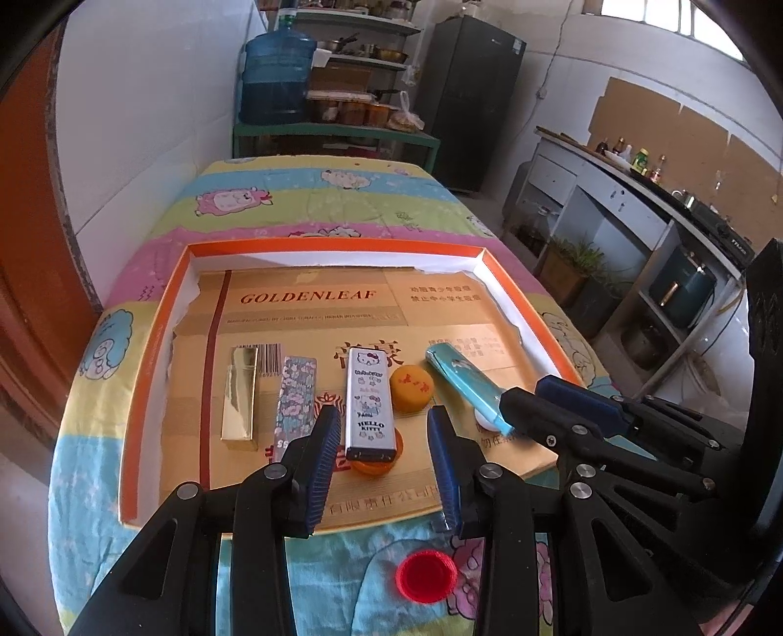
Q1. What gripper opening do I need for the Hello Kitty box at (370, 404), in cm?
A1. Approximately 2.5cm

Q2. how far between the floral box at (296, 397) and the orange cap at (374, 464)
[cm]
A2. Approximately 5.5cm

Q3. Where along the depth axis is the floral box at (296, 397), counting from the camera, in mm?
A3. Approximately 157mm

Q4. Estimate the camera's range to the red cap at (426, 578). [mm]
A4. Approximately 115mm

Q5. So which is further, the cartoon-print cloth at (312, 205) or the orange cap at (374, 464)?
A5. The cartoon-print cloth

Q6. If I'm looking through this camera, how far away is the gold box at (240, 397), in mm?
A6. Approximately 150mm

